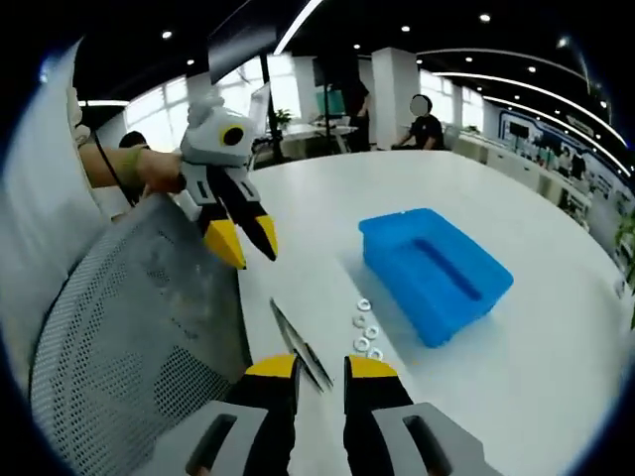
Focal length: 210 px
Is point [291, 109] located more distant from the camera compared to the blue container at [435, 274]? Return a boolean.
true

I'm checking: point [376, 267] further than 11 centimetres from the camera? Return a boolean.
true

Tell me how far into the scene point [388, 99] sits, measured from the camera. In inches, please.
113.6 inches

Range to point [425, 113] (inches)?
63.4 inches

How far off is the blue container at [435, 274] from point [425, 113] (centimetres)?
222.5 centimetres

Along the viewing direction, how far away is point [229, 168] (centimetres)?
22.0 centimetres

